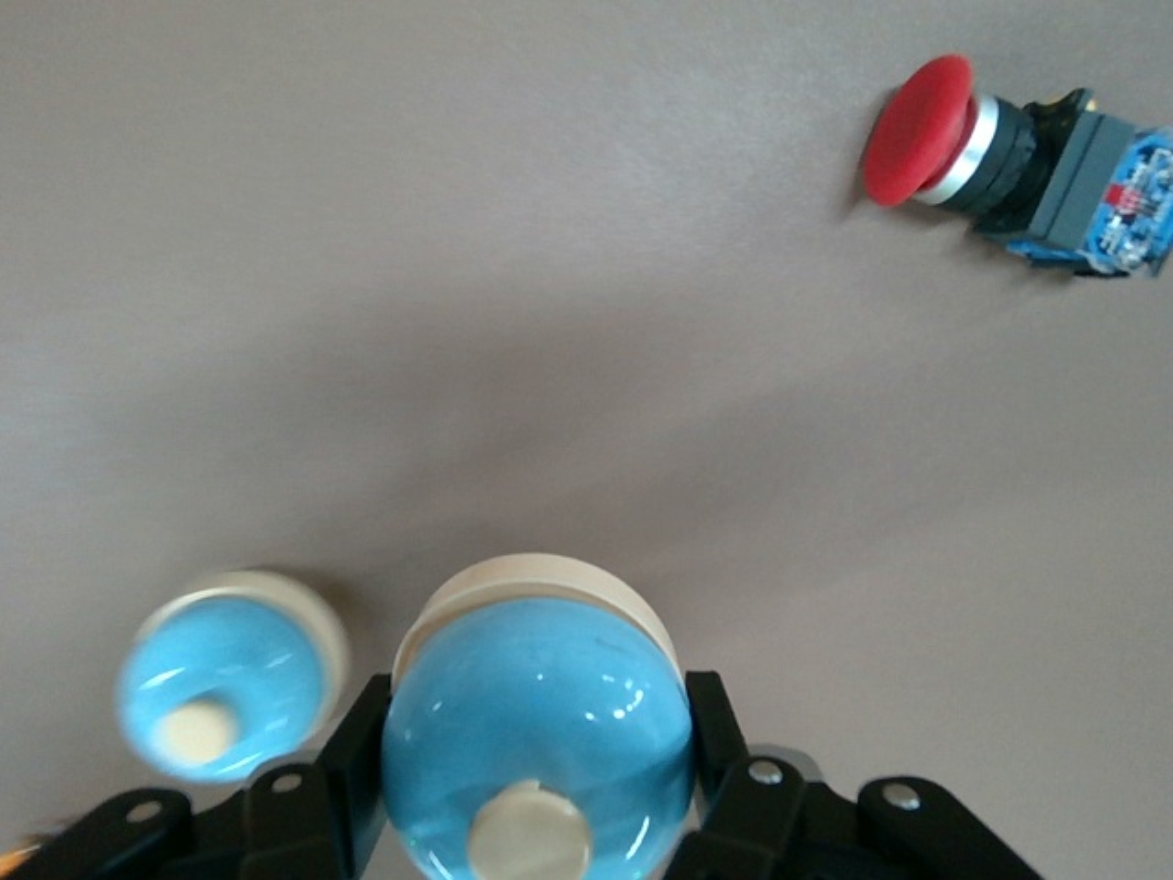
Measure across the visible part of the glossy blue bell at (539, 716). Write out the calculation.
True size ≈ 5.4 cm
Opposite edges: (387, 716), (690, 716)
Size in the image = 690 - 387 = 303 px
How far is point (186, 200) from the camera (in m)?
0.202
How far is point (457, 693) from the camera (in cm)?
11.7
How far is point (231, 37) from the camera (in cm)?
19.1
